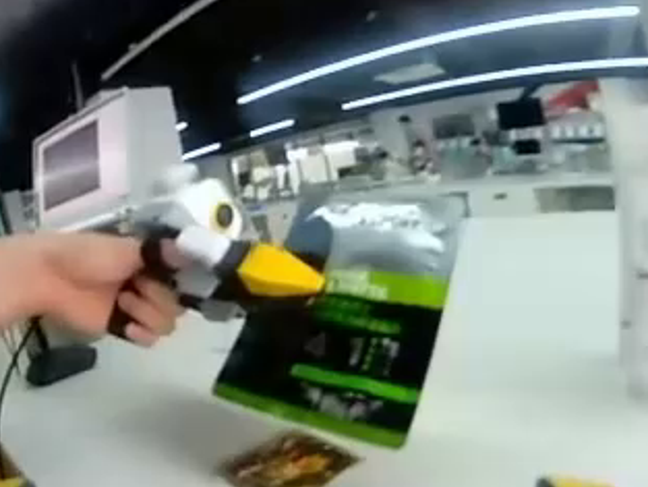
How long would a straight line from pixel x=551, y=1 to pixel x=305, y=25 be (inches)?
About 97.9 inches
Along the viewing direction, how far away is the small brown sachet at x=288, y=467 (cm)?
About 22.6 centimetres
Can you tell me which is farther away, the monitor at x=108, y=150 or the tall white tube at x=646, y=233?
The monitor
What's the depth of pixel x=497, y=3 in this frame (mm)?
About 3524 millimetres
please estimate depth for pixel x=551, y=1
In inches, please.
About 132.1 inches
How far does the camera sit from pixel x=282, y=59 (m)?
About 4.551 metres
